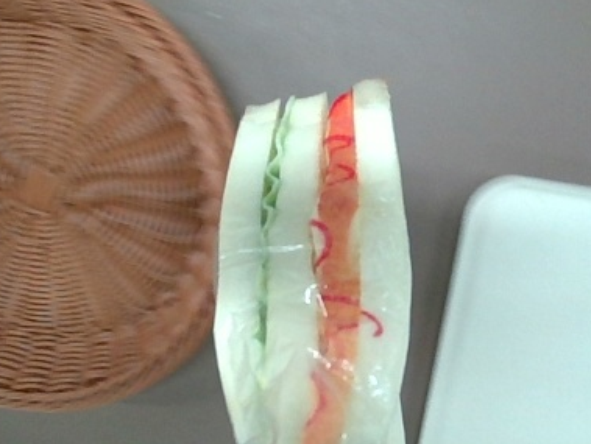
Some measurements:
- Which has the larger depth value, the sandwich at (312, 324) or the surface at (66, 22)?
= surface at (66, 22)
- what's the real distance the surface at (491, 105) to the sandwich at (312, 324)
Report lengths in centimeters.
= 31.8
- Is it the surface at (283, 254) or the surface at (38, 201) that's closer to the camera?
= surface at (283, 254)
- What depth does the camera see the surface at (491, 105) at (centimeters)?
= 41.0
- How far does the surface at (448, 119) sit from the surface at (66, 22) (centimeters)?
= 25.7
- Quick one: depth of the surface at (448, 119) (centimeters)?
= 41.4
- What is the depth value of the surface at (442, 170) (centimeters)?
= 42.1
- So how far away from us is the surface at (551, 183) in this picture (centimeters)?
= 41.4
